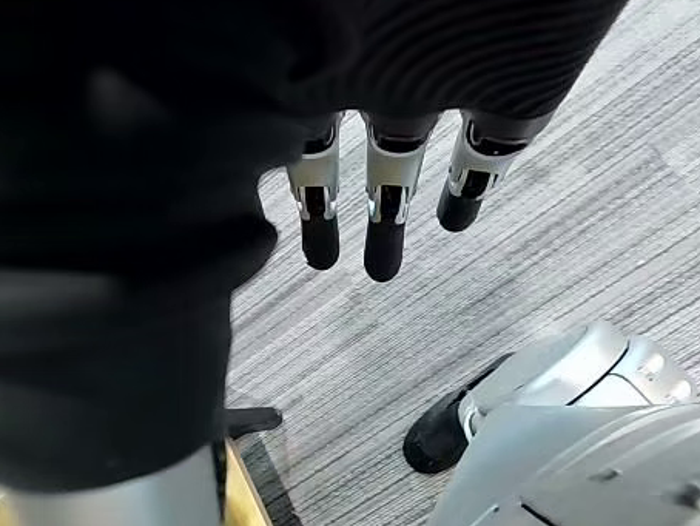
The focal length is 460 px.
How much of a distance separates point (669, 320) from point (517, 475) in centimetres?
42.9

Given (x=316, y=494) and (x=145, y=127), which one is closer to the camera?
(x=145, y=127)

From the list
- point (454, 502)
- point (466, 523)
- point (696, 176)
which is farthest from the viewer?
point (696, 176)

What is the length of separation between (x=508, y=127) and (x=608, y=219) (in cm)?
47.2

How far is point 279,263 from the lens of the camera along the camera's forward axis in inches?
25.44

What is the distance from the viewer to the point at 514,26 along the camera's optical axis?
6.5 cm

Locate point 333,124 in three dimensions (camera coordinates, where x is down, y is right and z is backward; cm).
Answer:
(-3.6, -0.4, -12.3)

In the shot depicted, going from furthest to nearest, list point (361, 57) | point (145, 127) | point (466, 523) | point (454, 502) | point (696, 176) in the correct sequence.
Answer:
point (696, 176) → point (454, 502) → point (466, 523) → point (361, 57) → point (145, 127)

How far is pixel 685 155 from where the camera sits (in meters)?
0.502

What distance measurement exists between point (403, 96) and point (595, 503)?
9.5 centimetres

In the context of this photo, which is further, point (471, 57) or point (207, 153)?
point (471, 57)

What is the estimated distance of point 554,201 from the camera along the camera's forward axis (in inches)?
21.19

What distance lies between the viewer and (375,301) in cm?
58.4

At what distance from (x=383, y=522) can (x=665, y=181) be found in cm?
48.9

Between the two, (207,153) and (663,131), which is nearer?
(207,153)

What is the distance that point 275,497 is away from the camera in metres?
0.570

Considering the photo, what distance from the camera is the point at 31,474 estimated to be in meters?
0.049

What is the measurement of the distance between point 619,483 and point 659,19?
62.4cm

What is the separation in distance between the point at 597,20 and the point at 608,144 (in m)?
0.538

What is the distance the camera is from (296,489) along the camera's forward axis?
1.845ft

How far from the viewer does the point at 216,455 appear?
63 mm

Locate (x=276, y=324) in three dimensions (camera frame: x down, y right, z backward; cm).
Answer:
(8.5, -10.0, -62.5)

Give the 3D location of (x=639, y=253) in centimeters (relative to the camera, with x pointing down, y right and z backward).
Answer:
(-0.9, 30.7, -49.4)
